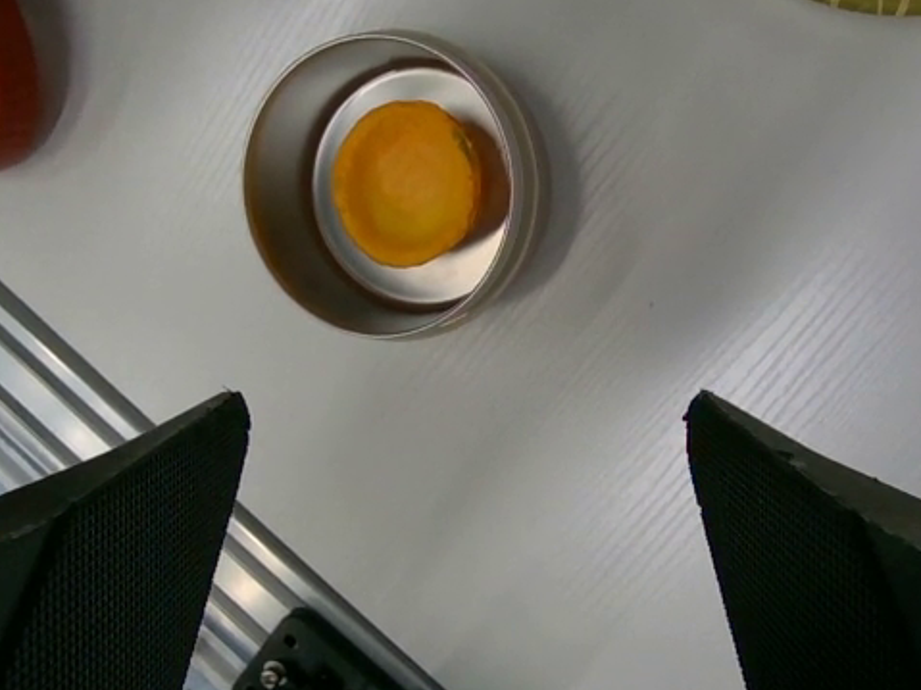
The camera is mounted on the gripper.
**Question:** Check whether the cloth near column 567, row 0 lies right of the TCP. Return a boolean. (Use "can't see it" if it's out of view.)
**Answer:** can't see it

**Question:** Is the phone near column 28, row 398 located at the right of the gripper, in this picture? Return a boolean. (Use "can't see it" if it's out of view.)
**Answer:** can't see it

